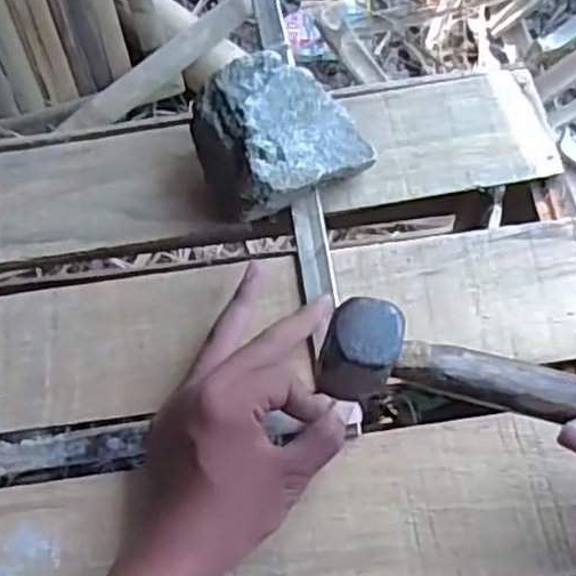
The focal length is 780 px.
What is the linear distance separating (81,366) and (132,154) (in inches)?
6.07

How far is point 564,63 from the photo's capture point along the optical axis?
2.845 feet

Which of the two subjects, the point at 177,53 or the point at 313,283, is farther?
the point at 177,53

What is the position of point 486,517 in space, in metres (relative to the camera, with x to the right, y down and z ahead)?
(0.110, 0.128, 0.442)

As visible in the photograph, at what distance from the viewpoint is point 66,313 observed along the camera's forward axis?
503 millimetres

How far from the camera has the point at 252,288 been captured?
1.532ft

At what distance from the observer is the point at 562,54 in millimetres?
875

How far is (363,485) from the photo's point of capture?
45.3 centimetres

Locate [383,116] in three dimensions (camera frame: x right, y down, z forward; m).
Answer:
(0.067, -0.120, 0.548)

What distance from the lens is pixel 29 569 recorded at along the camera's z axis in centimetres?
44.7

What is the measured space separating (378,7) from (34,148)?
56.9 centimetres

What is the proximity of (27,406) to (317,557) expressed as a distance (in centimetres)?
19.9

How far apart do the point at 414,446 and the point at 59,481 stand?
0.699 ft

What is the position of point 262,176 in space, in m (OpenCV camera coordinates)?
(-0.015, -0.067, 0.466)

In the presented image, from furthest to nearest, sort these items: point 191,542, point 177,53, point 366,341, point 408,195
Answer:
1. point 177,53
2. point 408,195
3. point 191,542
4. point 366,341

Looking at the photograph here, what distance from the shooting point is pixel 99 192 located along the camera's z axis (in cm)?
54.5

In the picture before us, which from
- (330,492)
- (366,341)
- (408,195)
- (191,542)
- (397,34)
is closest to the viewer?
(366,341)

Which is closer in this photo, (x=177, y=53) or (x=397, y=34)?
(x=177, y=53)

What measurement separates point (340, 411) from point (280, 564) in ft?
0.30

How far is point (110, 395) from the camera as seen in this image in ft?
1.59

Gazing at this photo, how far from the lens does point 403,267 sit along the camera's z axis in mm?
500

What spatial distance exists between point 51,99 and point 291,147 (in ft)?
1.64
